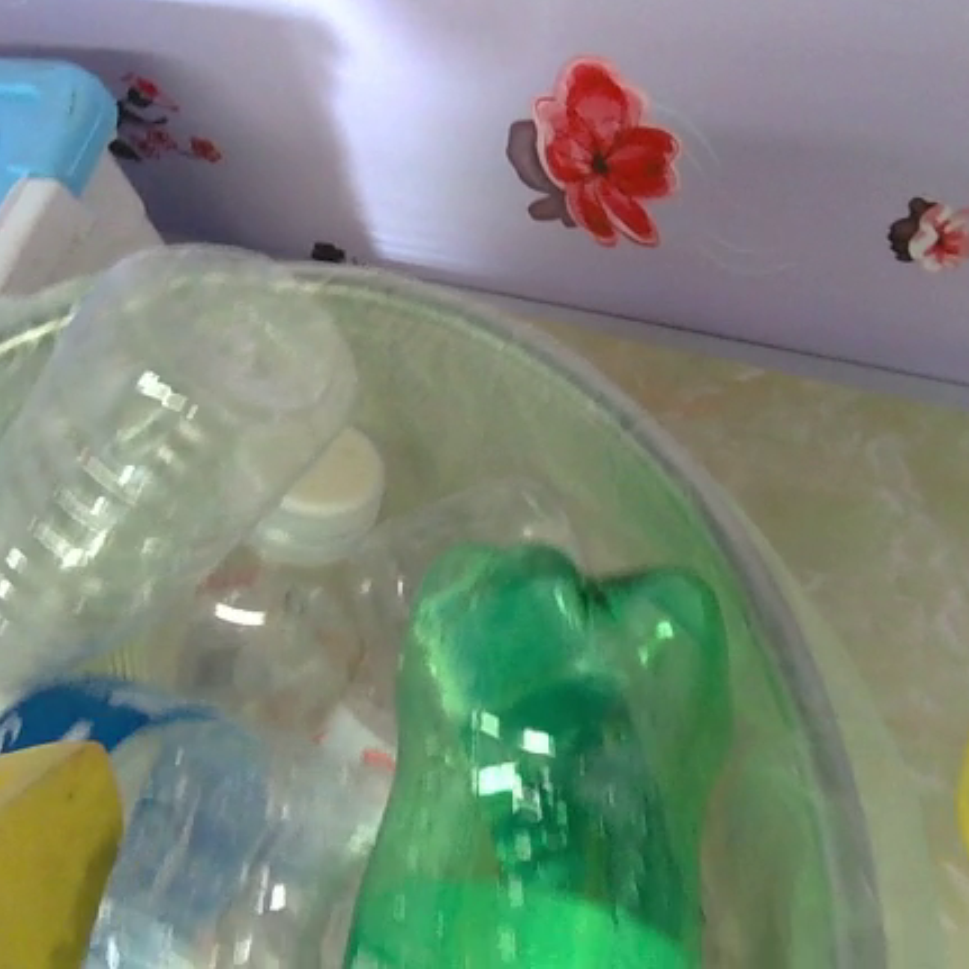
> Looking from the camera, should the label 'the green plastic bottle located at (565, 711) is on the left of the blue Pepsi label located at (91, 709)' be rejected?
yes
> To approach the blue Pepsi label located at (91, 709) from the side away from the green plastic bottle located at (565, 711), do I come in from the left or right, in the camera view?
left
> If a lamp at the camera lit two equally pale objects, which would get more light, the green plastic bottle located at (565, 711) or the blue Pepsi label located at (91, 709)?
the green plastic bottle
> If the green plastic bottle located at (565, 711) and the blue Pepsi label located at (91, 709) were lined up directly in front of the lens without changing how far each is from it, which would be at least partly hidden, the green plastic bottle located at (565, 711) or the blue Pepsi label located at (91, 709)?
the blue Pepsi label
